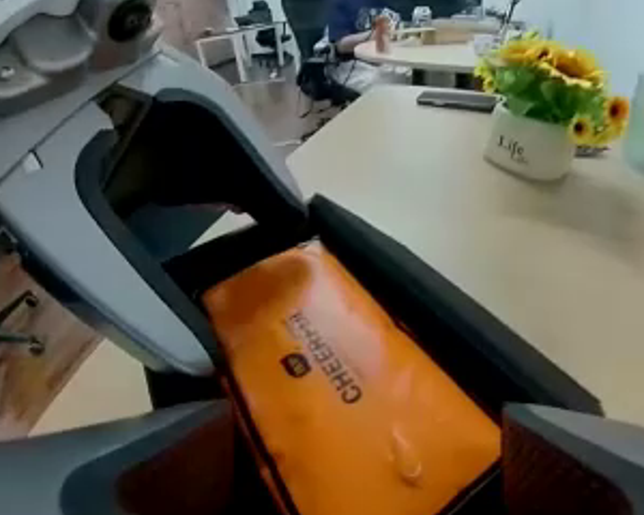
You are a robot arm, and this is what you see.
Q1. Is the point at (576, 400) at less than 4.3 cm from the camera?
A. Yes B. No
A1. B. No

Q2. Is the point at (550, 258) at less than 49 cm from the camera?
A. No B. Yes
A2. B. Yes

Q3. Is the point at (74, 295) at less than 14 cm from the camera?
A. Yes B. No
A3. A. Yes

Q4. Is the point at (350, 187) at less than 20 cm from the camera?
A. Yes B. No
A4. B. No

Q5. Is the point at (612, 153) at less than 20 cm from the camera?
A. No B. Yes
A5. A. No

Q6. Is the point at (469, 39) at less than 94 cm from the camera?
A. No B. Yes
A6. A. No

